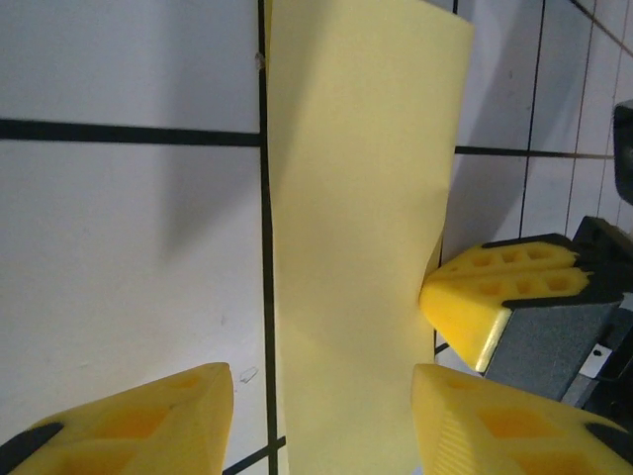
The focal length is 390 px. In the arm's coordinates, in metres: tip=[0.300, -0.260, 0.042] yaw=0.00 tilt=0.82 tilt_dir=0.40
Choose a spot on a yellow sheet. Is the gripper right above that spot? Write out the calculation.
Yellow sheet: at (368, 73)
Going straight down, the gripper lands at: (243, 341)
Gap right in the picture ≈ 0.052 m
Gap up in the picture ≈ 0.083 m
Picture right, in the arm's axes = (cos(yaw), sin(yaw)) = (cos(0.00), sin(0.00)) = (1.000, 0.000)
Picture up, in the arm's axes = (-sin(yaw), cos(yaw)) = (0.000, 1.000)
Move = gap right · picture right + gap up · picture up = 0.052 · (1.000, 0.000) + 0.083 · (0.000, 1.000) = (0.052, 0.083) m
Goal = tip + move = (0.300, -0.260) + (0.052, 0.083) = (0.352, -0.177) m
Length of the move = √(0.052² + 0.083²) = 0.098 m
Lined up (within 0.02 m)? 0.098 ≥ 0.02, so no
